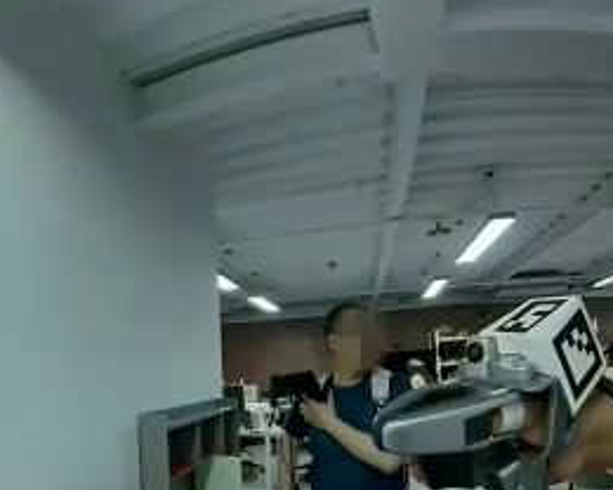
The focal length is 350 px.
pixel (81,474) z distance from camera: 0.8 m
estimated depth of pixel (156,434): 1.2 m
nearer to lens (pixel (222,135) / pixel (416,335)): pixel (222,135)
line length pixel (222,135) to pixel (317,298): 3.4 m
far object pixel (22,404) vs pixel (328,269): pixel (328,269)
